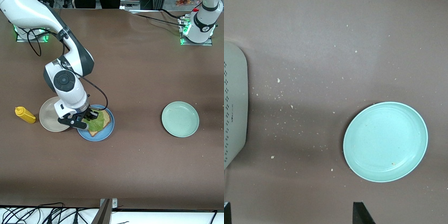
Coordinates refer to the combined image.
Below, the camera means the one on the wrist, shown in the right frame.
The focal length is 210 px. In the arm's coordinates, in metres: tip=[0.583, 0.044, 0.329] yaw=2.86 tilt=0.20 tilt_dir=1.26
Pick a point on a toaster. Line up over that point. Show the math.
Toaster: at (233, 99)
Spot straight below the gripper: (301, 114)
Offset right in the picture ≈ -0.115 m
Offset up in the picture ≈ 0.055 m
Picture right, in the arm's axes = (cos(yaw), sin(yaw)) = (cos(2.86), sin(2.86)) = (-0.961, 0.278)
Picture up, in the arm's axes = (-sin(yaw), cos(yaw)) = (-0.278, -0.961)
Move = offset right × picture right + offset up × picture up = -0.115 × (-0.961, 0.278) + 0.055 × (-0.278, -0.961) = (0.095, -0.085) m
New position = tip + move = (0.583, 0.044) + (0.095, -0.085) = (0.678, -0.041) m
Length of the move = √(0.095² + (-0.085)²) = 0.127 m
Lined up before moving (within 0.02 m)? 0.127 ≥ 0.02, so no
